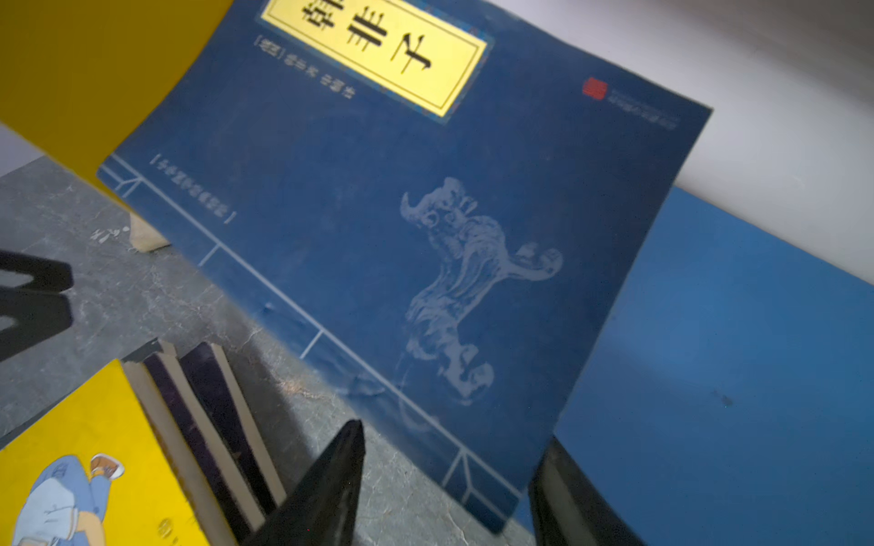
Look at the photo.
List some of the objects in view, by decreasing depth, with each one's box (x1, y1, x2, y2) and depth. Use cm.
- blue board: [556, 189, 874, 546]; 14.7 cm
- blue board: [98, 0, 709, 531]; 9.0 cm

